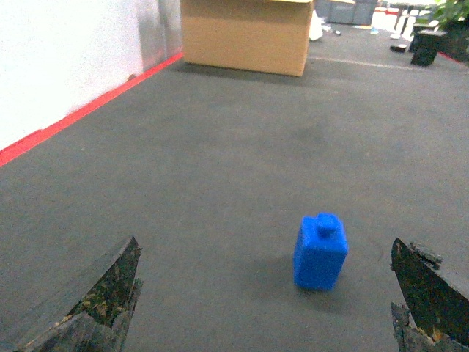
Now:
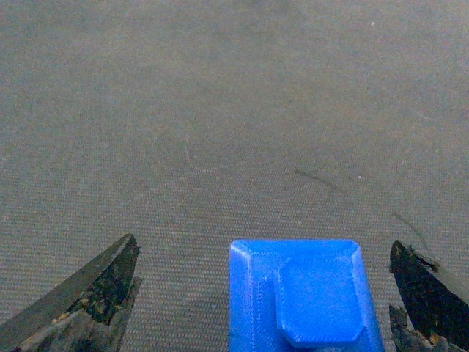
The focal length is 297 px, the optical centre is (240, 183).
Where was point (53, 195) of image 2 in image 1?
[217, 213]
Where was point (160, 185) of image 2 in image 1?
[262, 215]
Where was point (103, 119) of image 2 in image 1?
[233, 186]
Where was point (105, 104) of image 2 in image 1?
[233, 180]
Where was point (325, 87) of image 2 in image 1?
[338, 183]
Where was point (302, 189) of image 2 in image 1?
hidden
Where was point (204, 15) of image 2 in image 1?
[275, 142]
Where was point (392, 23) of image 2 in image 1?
[379, 154]
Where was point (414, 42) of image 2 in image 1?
[390, 165]
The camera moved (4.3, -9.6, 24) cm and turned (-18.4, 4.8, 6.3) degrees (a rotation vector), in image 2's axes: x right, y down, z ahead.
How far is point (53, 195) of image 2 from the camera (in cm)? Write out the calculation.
Same point in image 1: (217, 213)
Lens distortion: small
Corrected for the turn = (217, 213) rotated by (18.4, -4.8, -6.3) degrees = (189, 120)
Parallax in x = 189 - 53 = 136 px
Pixels from centre = 189 - 240 = -51 px
Depth = (focal length * move right - pixels from centre * move ahead) / parallax = (297 * 4.3 - (-51) * 24) / 136 = (1277.1 - (-1224)) / 136 = 2501.1 / 136 = 18.4 cm
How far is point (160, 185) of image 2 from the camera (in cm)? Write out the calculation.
Same point in image 1: (262, 215)
Lens distortion: small
Corrected for the turn = (262, 215) rotated by (18.4, -4.8, -6.3) degrees = (235, 117)
Parallax in x = 235 - 160 = 75 px
Pixels from centre = 235 - 240 = -5 px
Depth = (focal length * move right - pixels from centre * move ahead) / parallax = (297 * 4.3 - (-5) * 24) / 75 = (1277.1 - (-120)) / 75 = 1397.1 / 75 = 18.6 cm
